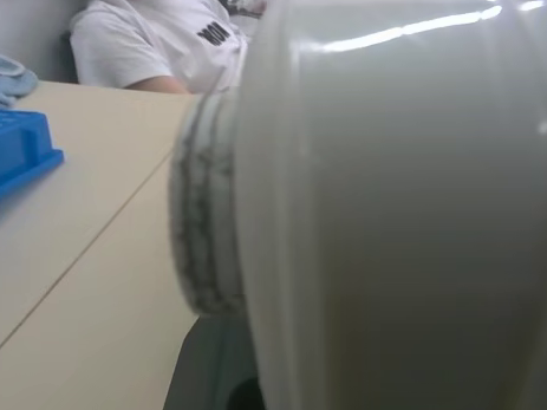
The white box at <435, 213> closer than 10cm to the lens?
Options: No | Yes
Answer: Yes
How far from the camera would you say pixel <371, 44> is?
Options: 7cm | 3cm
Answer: 7cm
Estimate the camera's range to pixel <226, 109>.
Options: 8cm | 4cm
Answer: 8cm
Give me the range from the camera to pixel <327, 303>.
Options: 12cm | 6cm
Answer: 6cm
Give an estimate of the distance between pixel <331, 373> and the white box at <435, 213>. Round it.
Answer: 3cm
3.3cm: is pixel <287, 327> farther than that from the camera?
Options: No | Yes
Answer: Yes
